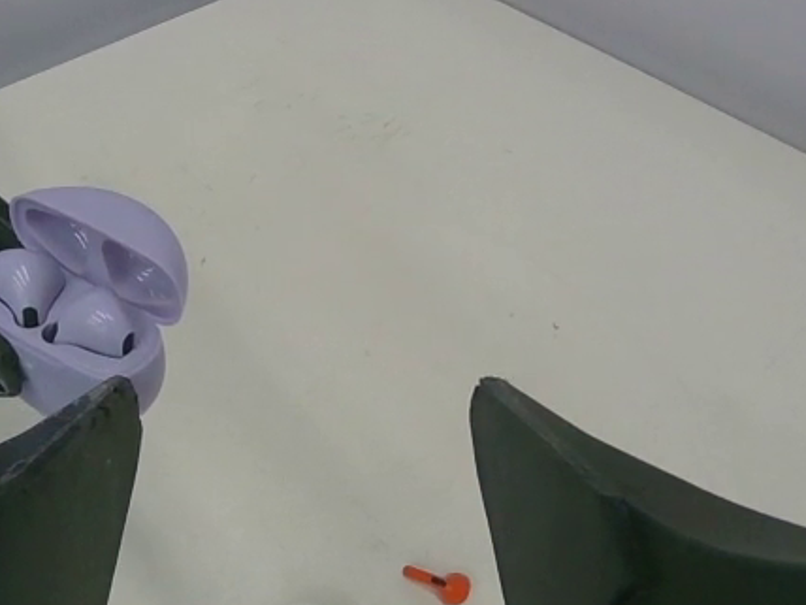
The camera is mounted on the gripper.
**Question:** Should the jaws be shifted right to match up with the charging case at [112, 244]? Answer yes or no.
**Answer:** no

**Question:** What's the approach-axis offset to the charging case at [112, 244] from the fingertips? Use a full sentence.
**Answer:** Counting only the direction the gripper points, the charging case at [112, 244] is ahead of the jaw tips by 0.027 m.

